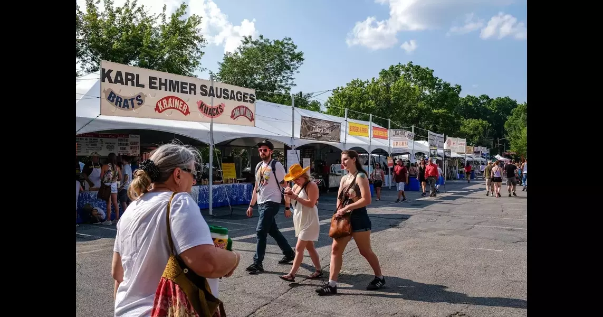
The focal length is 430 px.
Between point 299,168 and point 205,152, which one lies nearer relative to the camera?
point 299,168

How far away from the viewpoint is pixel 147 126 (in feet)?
37.9

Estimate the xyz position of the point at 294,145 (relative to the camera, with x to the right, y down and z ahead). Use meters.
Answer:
(-0.26, -0.50, 15.95)

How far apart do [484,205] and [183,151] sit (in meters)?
15.6

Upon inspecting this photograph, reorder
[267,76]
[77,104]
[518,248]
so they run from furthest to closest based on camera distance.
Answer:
1. [267,76]
2. [77,104]
3. [518,248]

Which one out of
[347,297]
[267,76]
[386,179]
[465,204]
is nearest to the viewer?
[347,297]

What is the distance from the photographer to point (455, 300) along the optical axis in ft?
15.7

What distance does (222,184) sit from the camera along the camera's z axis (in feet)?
47.8

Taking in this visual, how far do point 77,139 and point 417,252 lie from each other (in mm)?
11921

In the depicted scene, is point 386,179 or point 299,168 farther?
point 386,179

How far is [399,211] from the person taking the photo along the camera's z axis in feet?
44.6

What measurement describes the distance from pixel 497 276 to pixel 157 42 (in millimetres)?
28637

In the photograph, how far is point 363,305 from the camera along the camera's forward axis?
4.66m

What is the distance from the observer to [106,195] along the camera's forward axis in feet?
33.7

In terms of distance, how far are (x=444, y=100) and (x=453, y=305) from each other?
61597 mm

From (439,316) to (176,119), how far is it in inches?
359

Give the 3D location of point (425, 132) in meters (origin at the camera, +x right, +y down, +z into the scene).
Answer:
(15.97, -3.36, 54.78)

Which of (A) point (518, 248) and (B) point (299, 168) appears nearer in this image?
(B) point (299, 168)

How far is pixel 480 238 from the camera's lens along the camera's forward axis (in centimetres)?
873

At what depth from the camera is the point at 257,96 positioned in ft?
158

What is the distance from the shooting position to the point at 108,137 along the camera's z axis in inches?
586

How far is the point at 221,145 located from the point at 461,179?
29.4 metres

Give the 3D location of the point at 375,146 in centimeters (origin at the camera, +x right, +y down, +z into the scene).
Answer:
(397, -66, 2270)
